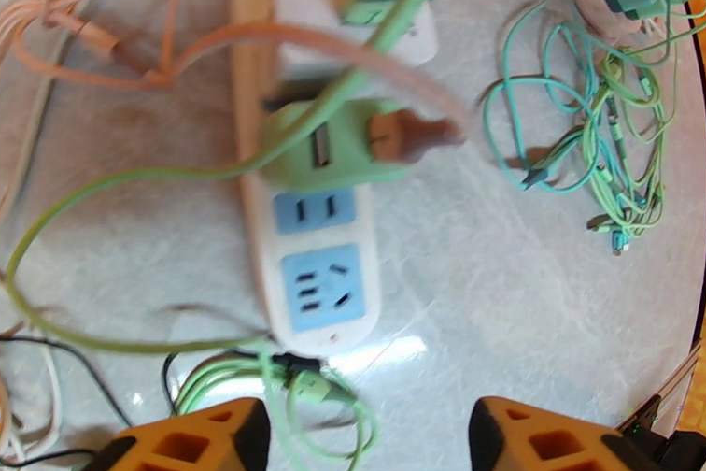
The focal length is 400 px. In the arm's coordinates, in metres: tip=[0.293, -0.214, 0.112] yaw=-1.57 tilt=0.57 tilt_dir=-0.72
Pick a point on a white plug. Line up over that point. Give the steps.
White plug: pixel (302, 4)
Going straight down, the gripper lands at: (298, 321)
Offset right in the picture ≈ -0.013 m
Offset up in the picture ≈ 0.107 m
Picture right, in the arm's axes = (cos(yaw), sin(yaw)) = (cos(-1.57), sin(-1.57)) = (0.001, -1.000)
Picture up, in the arm's axes = (-sin(yaw), cos(yaw)) = (1.000, 0.001)
Move = offset right × picture right + offset up × picture up = -0.013 × (0.001, -1.000) + 0.107 × (1.000, 0.001) = (0.107, 0.013) m
New position = tip + move = (0.293, -0.214) + (0.107, 0.013) = (0.400, -0.201) m
Distance to move = √(0.107² + 0.013²) = 0.108 m
Lined up before moving (within 0.02 m)? 0.108 ≥ 0.02, so no
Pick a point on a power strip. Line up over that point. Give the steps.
Power strip: pixel (322, 294)
Going straight down, the gripper lands at: (298, 321)
Offset right in the picture ≈ 0.011 m
Offset up in the picture ≈ 0.011 m
Picture right, in the arm's axes = (cos(yaw), sin(yaw)) = (cos(-1.57), sin(-1.57)) = (0.001, -1.000)
Picture up, in the arm's axes = (-sin(yaw), cos(yaw)) = (1.000, 0.001)
Move = offset right × picture right + offset up × picture up = 0.011 × (0.001, -1.000) + 0.011 × (1.000, 0.001) = (0.011, -0.011) m
New position = tip + move = (0.293, -0.214) + (0.011, -0.011) = (0.304, -0.225) m
Distance to move = √(0.011² + (-0.011)²) = 0.016 m
Lined up before moving (within 0.02 m)? 0.016 < 0.02, so yes
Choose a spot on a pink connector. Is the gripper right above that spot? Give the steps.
Pink connector: pixel (411, 132)
Going straight down, the gripper lands at: (298, 321)
Offset right in the picture ≈ 0.013 m
Offset up in the picture ≈ 0.069 m
Picture right, in the arm's axes = (cos(yaw), sin(yaw)) = (cos(-1.57), sin(-1.57)) = (0.001, -1.000)
Picture up, in the arm's axes = (-sin(yaw), cos(yaw)) = (1.000, 0.001)
Move = offset right × picture right + offset up × picture up = 0.013 × (0.001, -1.000) + 0.069 × (1.000, 0.001) = (0.069, -0.013) m
New position = tip + move = (0.293, -0.214) + (0.069, -0.013) = (0.362, -0.227) m
Distance to move = √(0.069² + (-0.013)²) = 0.070 m
Lined up (within 0.02 m)? 0.070 ≥ 0.02, so no
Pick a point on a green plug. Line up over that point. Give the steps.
Green plug: pixel (327, 145)
Going straight down, the gripper lands at: (298, 321)
Offset right in the picture ≈ -0.001 m
Offset up in the picture ≈ 0.067 m
Picture right, in the arm's axes = (cos(yaw), sin(yaw)) = (cos(-1.57), sin(-1.57)) = (0.001, -1.000)
Picture up, in the arm's axes = (-sin(yaw), cos(yaw)) = (1.000, 0.001)
Move = offset right × picture right + offset up × picture up = -0.001 × (0.001, -1.000) + 0.067 × (1.000, 0.001) = (0.067, 0.001) m
New position = tip + move = (0.293, -0.214) + (0.067, 0.001) = (0.360, -0.213) m
Distance to move = √(0.067² + 0.001²) = 0.067 m
Lined up before moving (within 0.02 m)? 0.067 ≥ 0.02, so no
